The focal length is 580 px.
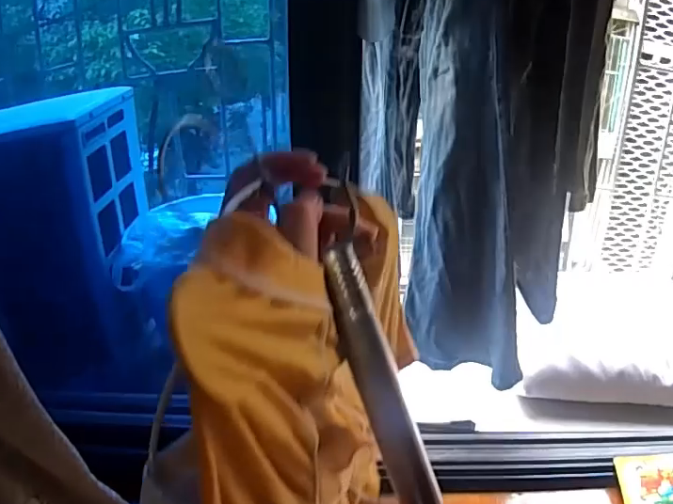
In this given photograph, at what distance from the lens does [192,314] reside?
20.5 centimetres

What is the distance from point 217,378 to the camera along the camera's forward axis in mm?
207

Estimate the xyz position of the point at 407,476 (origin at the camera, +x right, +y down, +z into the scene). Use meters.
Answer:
(0.039, 0.128, 0.312)

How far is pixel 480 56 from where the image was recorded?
27.82 inches

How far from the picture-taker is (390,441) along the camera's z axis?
0.314 meters

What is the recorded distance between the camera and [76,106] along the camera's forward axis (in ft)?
3.060

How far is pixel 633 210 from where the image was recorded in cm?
796.1

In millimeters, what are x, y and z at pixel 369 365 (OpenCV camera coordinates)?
(18, 63, 317)

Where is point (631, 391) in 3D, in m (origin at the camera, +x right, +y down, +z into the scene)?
(0.518, 0.232, 0.905)

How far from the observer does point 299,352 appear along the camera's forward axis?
275 millimetres

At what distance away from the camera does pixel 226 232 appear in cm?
23.2

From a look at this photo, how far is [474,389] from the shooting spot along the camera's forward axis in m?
0.957
